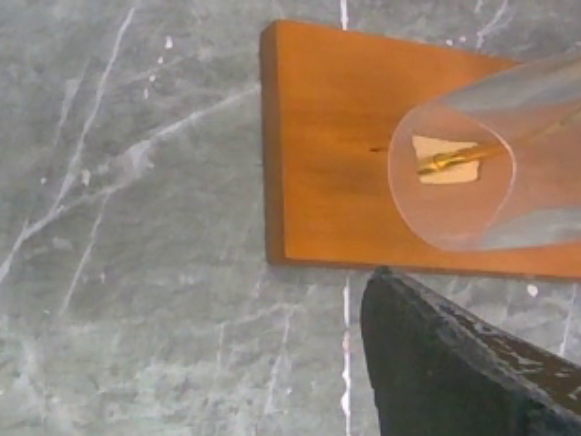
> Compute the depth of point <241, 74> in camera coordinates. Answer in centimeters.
Roughly 41.0 centimeters.
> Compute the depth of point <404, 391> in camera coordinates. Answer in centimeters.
Roughly 12.9 centimeters.
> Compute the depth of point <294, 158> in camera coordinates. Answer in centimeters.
Roughly 39.1 centimeters.
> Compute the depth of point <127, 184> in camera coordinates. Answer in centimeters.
Roughly 36.8 centimeters.
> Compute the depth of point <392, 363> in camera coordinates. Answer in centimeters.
Roughly 13.4 centimeters.
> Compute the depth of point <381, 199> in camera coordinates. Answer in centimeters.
Roughly 41.0 centimeters.
